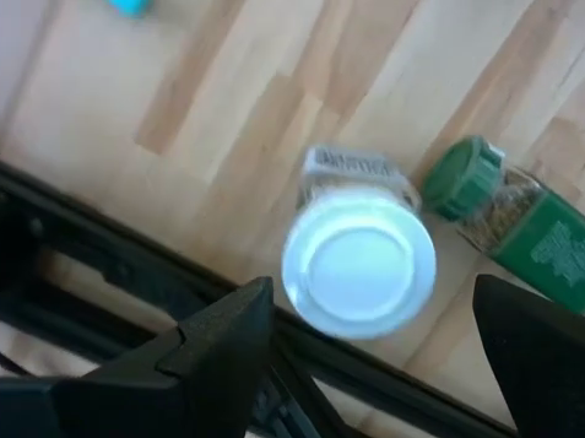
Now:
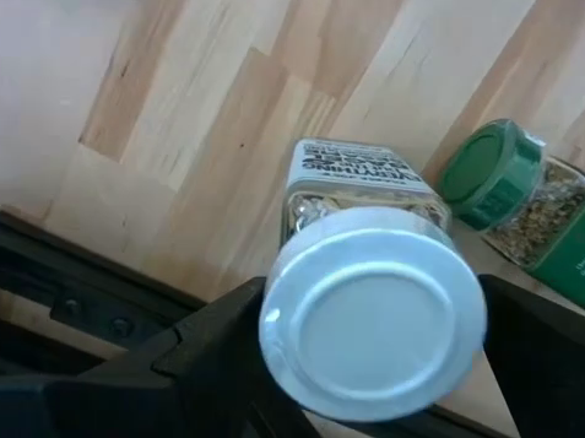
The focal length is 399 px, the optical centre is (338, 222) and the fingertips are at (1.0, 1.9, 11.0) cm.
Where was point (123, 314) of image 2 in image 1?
[164, 282]
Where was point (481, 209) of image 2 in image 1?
[453, 204]
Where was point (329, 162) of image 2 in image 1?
[334, 161]
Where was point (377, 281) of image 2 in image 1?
[363, 235]
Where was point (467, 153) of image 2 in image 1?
[447, 161]
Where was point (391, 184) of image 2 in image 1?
[379, 176]
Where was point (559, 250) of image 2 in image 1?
[516, 240]
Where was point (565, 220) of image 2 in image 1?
[521, 216]
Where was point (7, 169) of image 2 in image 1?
[74, 161]
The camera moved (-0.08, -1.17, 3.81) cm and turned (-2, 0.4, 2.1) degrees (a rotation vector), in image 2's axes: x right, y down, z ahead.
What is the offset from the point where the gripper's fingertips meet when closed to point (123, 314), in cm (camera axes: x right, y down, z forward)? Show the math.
In image 1: (164, 282)
Lens distortion: small
Without the rotation = (164, 282) rotated by (2, -0.4, -2.1) degrees = (164, 274)
Disparity in x = 164 - 123 = 41 px
Pixels from centre = 164 - 338 = -174 px
Depth = (focal length × move right - pixels from centre × move ahead) / disparity = (399 × (-0.08) - (-174) × 3.81) / 41 = (-31.92 - (-662.94)) / 41 = 631.02 / 41 = 15.4 cm
Right of the camera = (x - centre x) × depth / focal length = (123 - 338) × 15.4 / 399 = -8.3 cm
Down from the camera = (y - centre y) × depth / focal length = (314 - 222) × 15.4 / 399 = 3.6 cm
From the fingertips = (right, down, depth) - fingertips = (-8.3, 3.6, 15.4) - (1.0, 1.9, 11.0) = (-9.3, 1.7, 4.4) cm
Is that point where the fingertips would close? no
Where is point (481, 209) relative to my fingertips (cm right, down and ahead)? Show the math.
In image 1: (453, 204)
Lens distortion: small
Without the rotation = (453, 204) rotated by (2, -0.4, -2.1) degrees = (449, 186)
Disparity in x = 449 - 481 = -32 px
Pixels from centre = 449 - 338 = 111 px
Depth = (focal length × move right - pixels from centre × move ahead) / disparity = (399 × (-0.08) - 111 × 3.81) / (-32) = (-31.92 - 422.91) / (-32) = -454.83 / (-32) = 14.2 cm
Right of the camera = (x - centre x) × depth / focal length = (481 - 338) × 14.2 / 399 = 5.1 cm
Down from the camera = (y - centre y) × depth / focal length = (209 - 222) × 14.2 / 399 = -0.5 cm
From the fingertips = (right, down, depth) - fingertips = (5.1, -0.5, 14.2) - (1.0, 1.9, 11.0) = (4.1, -2.4, 3.2) cm
Is that point where the fingertips would close? no
